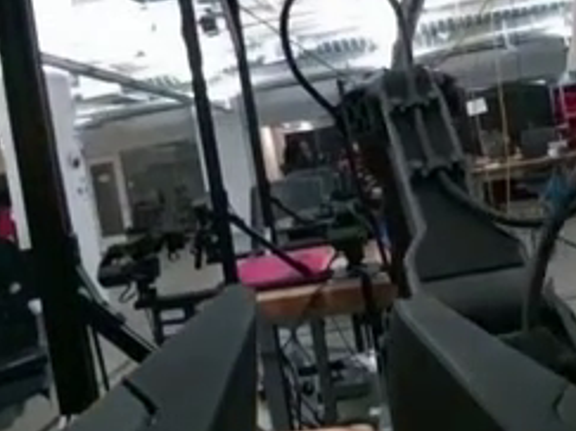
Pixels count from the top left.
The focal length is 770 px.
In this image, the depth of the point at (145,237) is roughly 2.2m.
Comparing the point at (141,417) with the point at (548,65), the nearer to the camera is the point at (141,417).
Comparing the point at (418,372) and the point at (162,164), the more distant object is the point at (162,164).
